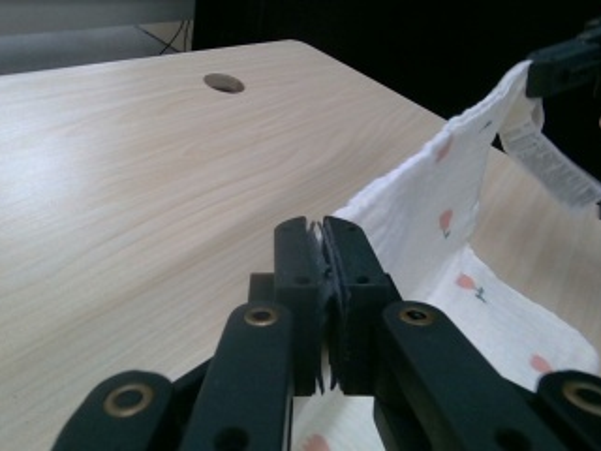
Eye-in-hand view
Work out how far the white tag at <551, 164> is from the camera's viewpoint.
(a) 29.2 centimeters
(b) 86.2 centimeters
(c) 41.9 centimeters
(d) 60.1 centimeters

a

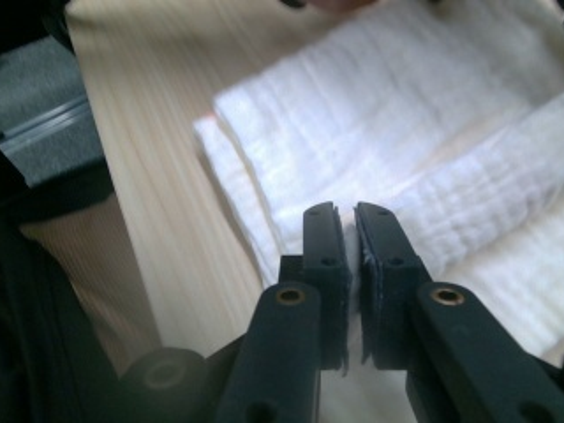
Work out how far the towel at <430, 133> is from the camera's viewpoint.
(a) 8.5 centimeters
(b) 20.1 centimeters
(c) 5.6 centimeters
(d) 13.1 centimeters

d

